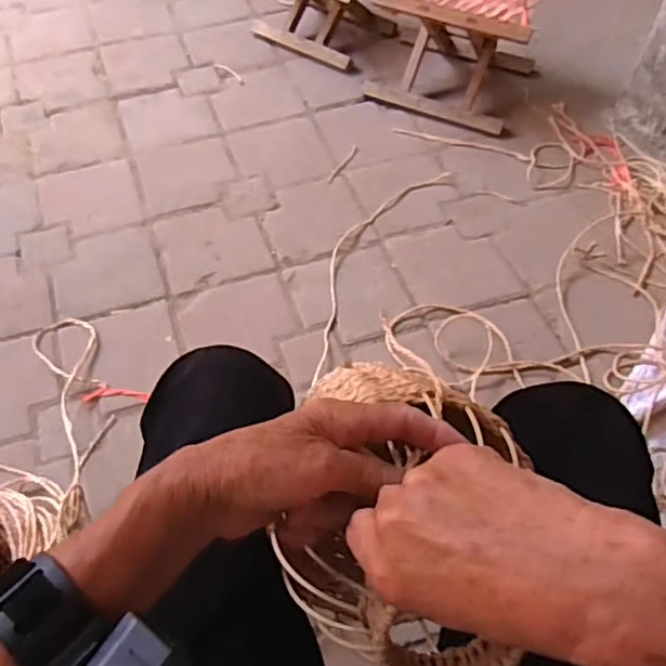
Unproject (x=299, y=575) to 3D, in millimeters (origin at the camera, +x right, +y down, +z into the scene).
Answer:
(-21, 150, 401)

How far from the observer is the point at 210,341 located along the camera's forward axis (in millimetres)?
1117

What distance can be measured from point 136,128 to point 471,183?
2.448 ft

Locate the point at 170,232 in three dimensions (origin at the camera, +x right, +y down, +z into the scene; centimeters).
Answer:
(-31.8, -19.6, 127.0)

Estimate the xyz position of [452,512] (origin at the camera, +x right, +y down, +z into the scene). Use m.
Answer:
(0.048, 0.073, 0.268)

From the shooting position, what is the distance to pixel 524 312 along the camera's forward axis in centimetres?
120.2

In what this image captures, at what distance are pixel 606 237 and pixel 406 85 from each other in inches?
22.53

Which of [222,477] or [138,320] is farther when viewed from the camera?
[138,320]

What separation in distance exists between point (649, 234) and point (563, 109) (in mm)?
408

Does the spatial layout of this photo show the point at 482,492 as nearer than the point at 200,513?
Yes

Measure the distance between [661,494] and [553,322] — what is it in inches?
13.27

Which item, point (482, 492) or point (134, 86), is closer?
point (482, 492)

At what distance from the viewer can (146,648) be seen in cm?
26.2

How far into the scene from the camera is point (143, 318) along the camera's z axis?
113.5 centimetres

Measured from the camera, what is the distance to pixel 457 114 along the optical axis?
1.488 m

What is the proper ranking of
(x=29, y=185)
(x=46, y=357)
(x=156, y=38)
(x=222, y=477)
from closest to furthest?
(x=222, y=477)
(x=46, y=357)
(x=29, y=185)
(x=156, y=38)

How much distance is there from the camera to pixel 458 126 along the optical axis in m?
1.495

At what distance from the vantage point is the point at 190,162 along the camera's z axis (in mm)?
1391

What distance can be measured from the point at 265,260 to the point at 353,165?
1.049ft

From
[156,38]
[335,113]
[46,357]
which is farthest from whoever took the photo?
[156,38]

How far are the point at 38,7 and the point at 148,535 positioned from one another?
1.889 meters

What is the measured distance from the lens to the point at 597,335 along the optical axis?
1.195m

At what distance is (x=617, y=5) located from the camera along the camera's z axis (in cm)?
181.4
